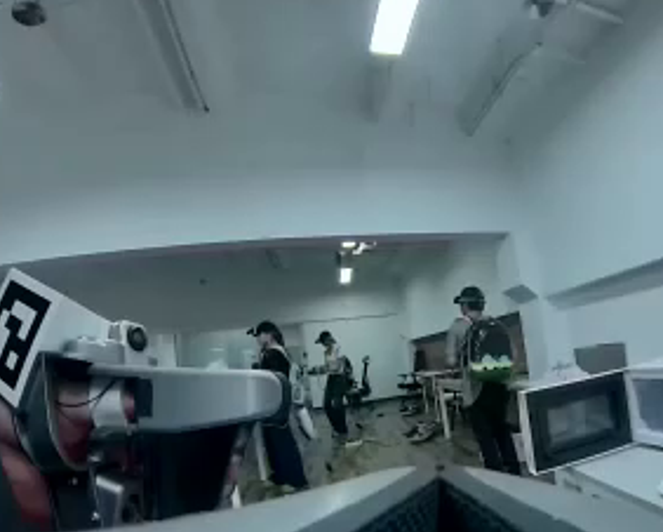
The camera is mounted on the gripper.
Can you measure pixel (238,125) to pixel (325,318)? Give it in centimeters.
about 304 centimeters
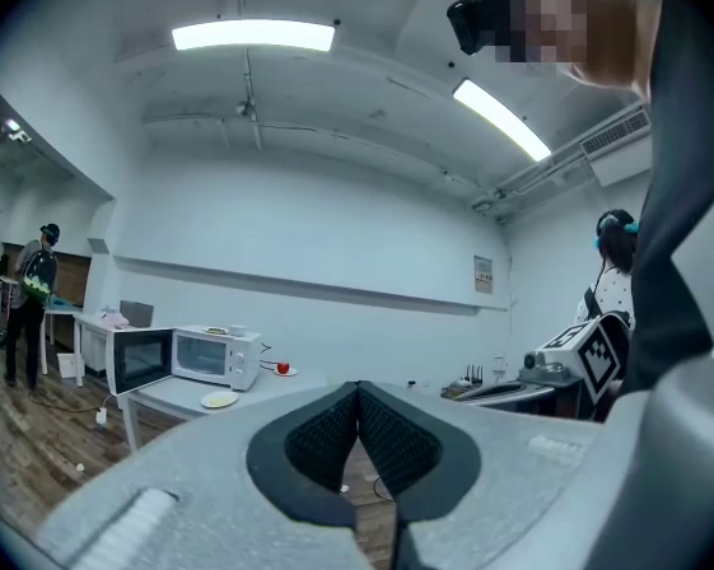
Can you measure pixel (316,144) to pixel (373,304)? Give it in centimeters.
about 209 centimeters
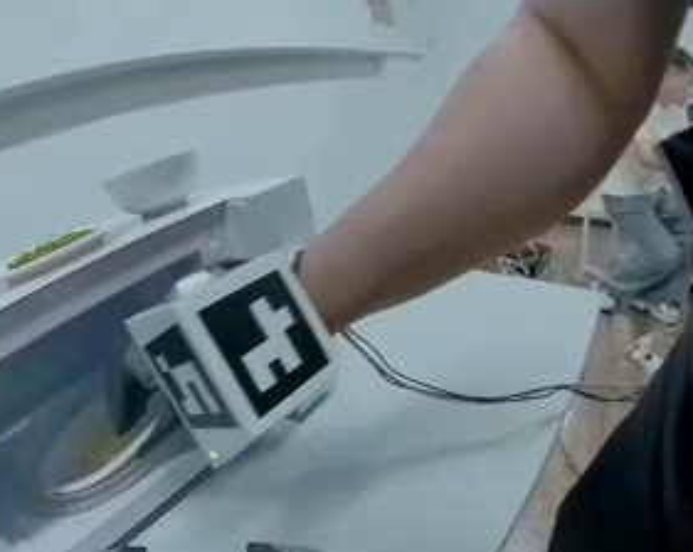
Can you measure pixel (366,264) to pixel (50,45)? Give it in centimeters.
about 141 centimeters
